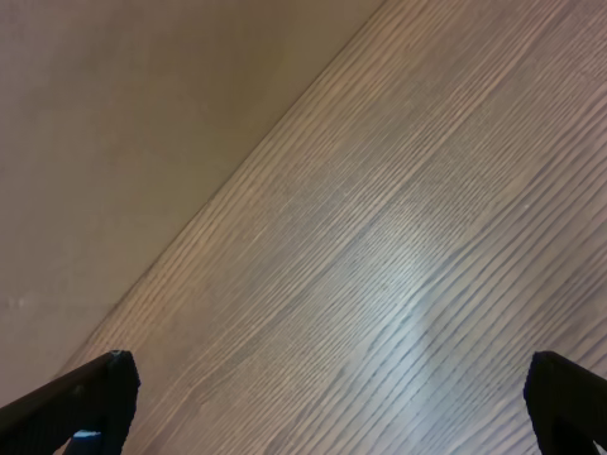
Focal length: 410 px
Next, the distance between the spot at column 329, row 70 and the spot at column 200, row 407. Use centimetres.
About 42.0 cm
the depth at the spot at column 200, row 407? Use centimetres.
About 47.1 cm
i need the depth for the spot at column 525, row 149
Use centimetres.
About 39.1 cm
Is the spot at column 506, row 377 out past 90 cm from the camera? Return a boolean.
False
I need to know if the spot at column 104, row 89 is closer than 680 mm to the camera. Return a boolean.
True
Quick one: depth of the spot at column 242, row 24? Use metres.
About 0.372 m
